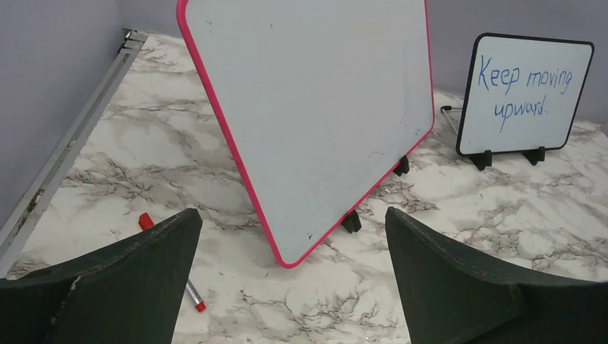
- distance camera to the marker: 15.3 inches
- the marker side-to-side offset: left: 7.7 inches
